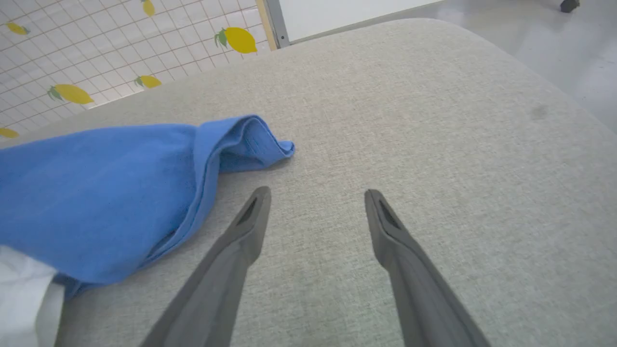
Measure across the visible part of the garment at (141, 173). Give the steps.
Physical span ~ 9.7 cm
Edge pixels: (132, 126), (159, 257)
Apparent span = sqrt((159 - 132)**2 + (257 - 126)**2) = 134 px
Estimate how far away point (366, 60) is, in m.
0.28
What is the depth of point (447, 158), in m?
0.18
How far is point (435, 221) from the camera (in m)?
0.16
